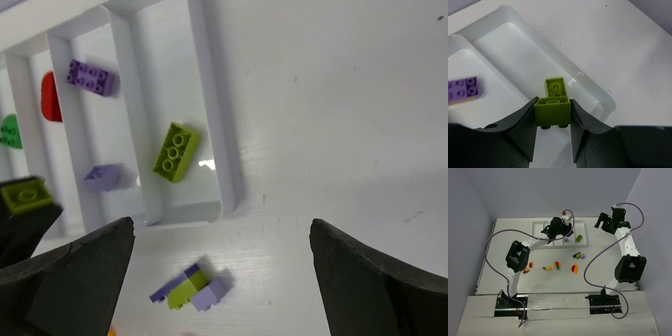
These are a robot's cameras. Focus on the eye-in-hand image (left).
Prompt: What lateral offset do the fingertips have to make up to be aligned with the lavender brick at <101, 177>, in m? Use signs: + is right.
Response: -0.155

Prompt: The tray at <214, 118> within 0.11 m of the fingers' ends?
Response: no

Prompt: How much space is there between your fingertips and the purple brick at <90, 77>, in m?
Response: 0.328

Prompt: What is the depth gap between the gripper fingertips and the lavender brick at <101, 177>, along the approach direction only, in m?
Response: 0.167

